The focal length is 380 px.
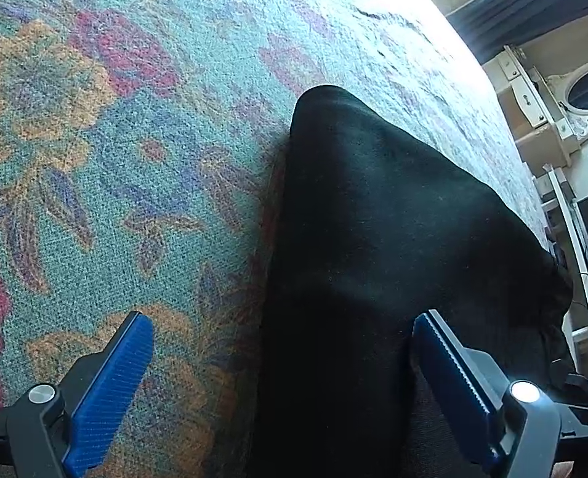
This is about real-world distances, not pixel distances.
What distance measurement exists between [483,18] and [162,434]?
10.846ft

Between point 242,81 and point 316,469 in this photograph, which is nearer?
point 316,469

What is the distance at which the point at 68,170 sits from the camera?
12.7 centimetres

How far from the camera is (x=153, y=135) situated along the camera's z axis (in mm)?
161

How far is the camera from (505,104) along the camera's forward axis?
2.368 meters

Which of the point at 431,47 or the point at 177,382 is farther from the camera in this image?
the point at 431,47

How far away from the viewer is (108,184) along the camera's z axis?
0.138 metres

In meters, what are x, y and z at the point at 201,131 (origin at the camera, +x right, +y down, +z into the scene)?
(-0.047, -0.054, 0.182)

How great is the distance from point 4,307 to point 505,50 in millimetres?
3381

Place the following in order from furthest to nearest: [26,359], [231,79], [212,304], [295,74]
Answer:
[295,74] → [231,79] → [212,304] → [26,359]

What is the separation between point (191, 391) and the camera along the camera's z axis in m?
0.135

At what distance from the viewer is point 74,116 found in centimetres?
13.4

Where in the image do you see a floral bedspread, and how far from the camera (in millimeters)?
(4,79), 113 millimeters

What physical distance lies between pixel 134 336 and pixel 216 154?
109 mm

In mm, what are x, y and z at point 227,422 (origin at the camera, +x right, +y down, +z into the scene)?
(-26, 75, 140)

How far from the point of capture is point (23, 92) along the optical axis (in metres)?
0.119

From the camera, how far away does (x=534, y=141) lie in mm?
2051

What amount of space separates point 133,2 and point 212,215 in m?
0.141
